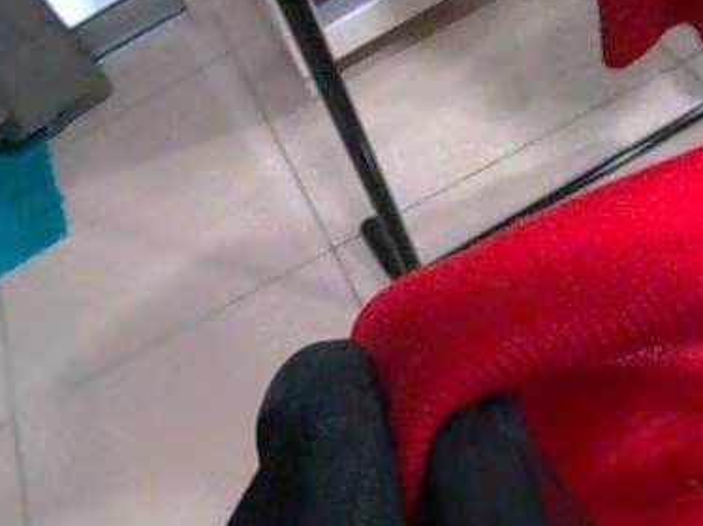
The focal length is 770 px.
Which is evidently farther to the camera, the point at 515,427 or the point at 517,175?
the point at 517,175

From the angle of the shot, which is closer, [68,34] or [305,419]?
[305,419]

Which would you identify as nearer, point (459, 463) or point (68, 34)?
point (459, 463)

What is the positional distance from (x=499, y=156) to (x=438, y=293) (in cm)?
100.4

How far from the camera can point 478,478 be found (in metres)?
0.064

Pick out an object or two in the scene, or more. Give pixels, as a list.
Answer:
- red cloth (655,359)

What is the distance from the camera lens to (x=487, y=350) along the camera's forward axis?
0.231 feet

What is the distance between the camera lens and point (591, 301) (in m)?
0.073

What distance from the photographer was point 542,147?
1.038 metres

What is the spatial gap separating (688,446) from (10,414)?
3.684ft

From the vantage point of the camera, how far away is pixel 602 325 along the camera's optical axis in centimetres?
7.2

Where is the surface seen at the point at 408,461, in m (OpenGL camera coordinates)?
(0.005, -0.018, -0.068)

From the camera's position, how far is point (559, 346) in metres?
0.071

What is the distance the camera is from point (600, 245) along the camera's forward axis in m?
0.077

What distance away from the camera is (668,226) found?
77 mm

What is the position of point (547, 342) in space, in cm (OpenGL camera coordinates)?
(1.8, -0.7, -7.1)

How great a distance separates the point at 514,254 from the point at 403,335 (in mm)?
14

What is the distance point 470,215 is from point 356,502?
978 mm
